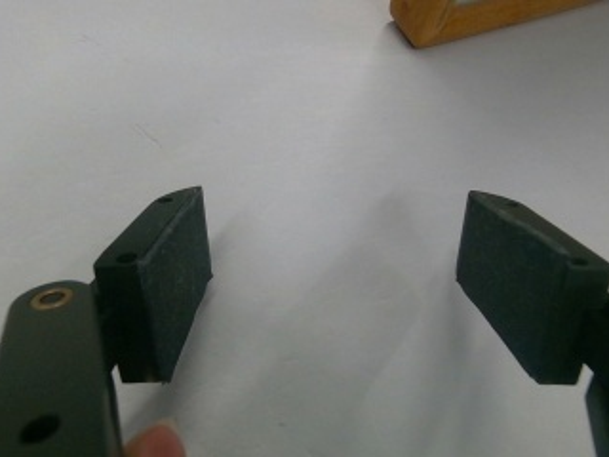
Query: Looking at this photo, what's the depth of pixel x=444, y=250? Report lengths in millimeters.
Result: 122 millimeters from the camera.
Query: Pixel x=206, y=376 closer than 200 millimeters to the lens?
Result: Yes
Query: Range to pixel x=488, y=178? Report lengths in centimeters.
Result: Pixel x=488, y=178 sits about 14 centimeters away.
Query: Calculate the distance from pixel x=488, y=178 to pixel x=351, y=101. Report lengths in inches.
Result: roughly 2 inches
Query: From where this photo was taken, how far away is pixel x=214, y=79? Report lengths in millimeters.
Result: About 139 millimeters.
